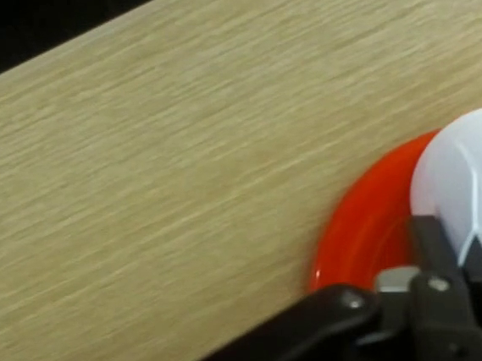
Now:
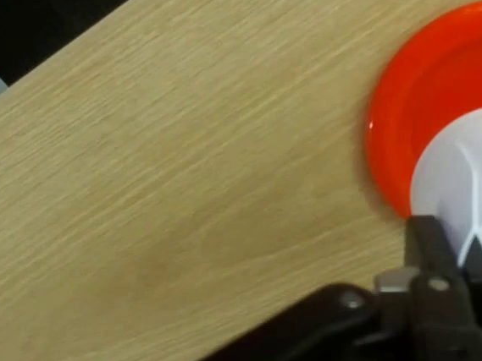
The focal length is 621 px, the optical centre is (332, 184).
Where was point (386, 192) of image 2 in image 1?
hidden
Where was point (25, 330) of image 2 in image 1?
out of view
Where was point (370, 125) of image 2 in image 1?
[320, 264]
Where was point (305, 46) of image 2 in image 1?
[248, 151]
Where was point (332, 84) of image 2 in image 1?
[276, 204]
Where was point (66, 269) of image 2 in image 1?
out of view
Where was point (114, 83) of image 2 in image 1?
out of view
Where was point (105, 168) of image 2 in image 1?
out of view
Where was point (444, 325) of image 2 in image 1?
on the gripper
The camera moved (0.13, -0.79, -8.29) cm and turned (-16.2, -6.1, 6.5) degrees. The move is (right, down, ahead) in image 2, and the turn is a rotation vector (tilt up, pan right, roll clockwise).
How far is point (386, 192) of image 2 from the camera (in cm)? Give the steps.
In image 1: hidden, so can't triangulate
Depth by eye ≈ 34.4 cm
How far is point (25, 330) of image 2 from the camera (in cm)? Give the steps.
In image 1: out of view, so can't triangulate
Depth by eye ≈ 41.4 cm
